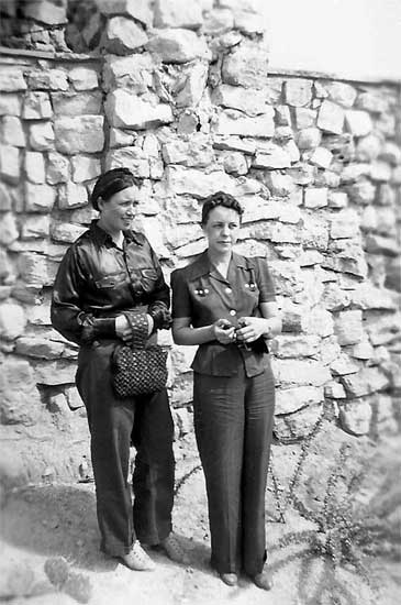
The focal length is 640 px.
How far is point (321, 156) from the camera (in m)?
3.342
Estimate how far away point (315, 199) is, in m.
3.361
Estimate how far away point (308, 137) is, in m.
3.293
